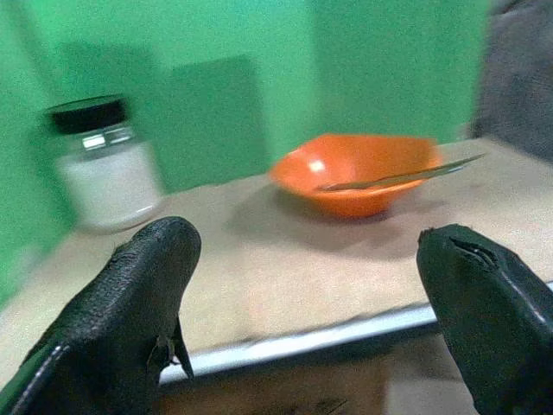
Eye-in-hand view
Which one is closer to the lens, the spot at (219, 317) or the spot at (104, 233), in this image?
The spot at (219, 317).
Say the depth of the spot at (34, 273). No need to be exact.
Approximately 37 centimeters.
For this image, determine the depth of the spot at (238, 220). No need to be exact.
Approximately 42 centimeters.
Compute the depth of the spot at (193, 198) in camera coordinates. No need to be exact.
Approximately 49 centimeters.
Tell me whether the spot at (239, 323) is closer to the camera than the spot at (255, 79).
Yes.
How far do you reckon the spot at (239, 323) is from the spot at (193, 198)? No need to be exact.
Approximately 26 centimeters.
